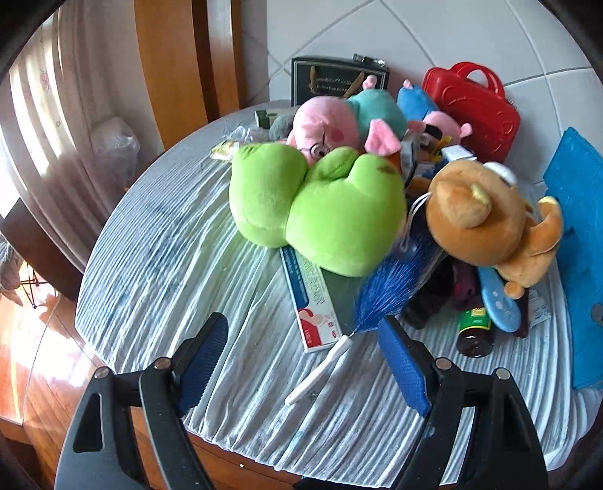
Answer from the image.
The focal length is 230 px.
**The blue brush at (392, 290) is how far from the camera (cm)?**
Roughly 21.1cm.

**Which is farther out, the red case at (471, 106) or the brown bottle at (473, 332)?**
The red case, I'd say.

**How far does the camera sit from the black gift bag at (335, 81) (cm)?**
50.4cm or so.

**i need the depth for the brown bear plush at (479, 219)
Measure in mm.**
Somewhere near 133mm.

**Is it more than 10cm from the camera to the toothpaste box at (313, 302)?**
yes

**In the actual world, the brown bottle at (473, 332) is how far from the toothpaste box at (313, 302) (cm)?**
Best guess: 18.6cm.

